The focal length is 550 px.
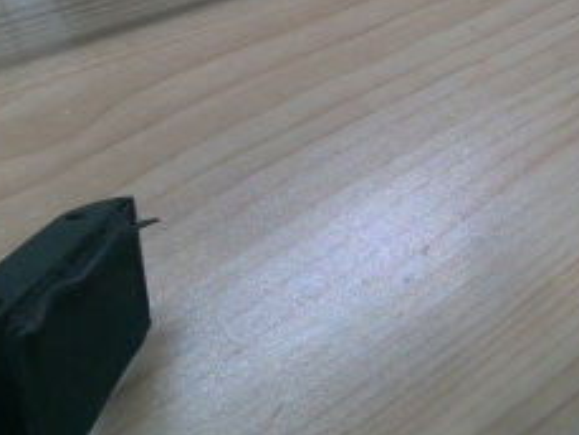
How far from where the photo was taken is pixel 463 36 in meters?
0.168

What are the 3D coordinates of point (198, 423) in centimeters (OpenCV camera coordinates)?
(-1.7, 3.9, 10.3)

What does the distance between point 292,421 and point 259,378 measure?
11mm

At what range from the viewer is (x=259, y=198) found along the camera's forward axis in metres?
0.130

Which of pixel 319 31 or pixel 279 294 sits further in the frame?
pixel 319 31

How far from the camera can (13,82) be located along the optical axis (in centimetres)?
14.2

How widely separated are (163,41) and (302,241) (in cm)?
7.1

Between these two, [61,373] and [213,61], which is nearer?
[61,373]

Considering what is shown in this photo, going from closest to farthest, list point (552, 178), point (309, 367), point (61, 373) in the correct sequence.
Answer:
1. point (61, 373)
2. point (309, 367)
3. point (552, 178)

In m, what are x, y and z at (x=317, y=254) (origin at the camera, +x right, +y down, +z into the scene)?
(0.007, 0.008, 0.124)

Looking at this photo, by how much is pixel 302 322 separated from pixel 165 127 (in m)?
0.060

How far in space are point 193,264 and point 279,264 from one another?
0.73 inches

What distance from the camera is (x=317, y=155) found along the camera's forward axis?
0.454ft

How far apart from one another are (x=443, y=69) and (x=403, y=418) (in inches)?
4.00

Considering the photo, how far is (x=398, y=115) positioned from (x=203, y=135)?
0.052 meters

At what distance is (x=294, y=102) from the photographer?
0.147m

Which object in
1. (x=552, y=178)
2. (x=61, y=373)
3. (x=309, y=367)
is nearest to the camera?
(x=61, y=373)

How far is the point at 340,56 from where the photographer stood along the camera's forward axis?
15.8 centimetres

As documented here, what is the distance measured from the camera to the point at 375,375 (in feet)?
0.361

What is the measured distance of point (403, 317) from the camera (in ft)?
0.385

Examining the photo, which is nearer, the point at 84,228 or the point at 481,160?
the point at 84,228

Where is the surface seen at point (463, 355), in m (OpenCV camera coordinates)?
(0.038, 0.030, 0.114)

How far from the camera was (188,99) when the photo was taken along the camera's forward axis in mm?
144
